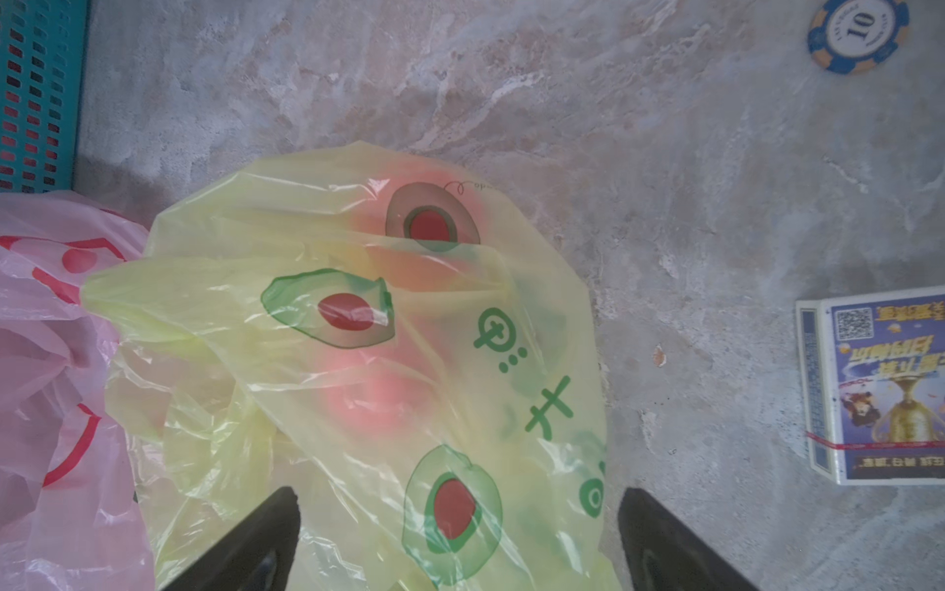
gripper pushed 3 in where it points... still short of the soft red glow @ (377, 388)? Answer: Nope.
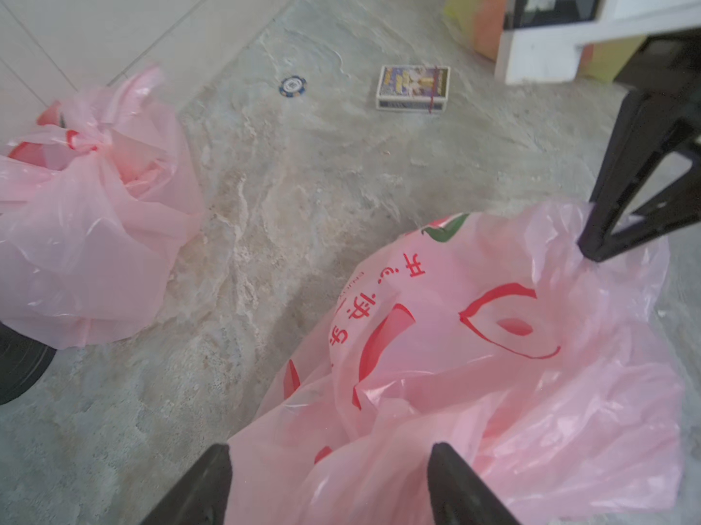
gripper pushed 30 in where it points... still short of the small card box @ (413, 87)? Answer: Nope.
